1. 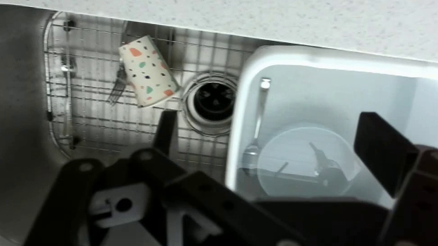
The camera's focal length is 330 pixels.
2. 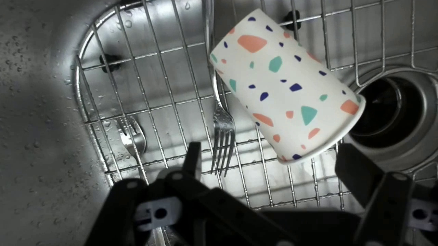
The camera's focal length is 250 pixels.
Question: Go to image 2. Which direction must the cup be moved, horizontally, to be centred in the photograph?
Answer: Left.

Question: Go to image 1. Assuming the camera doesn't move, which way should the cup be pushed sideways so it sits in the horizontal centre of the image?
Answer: Right.

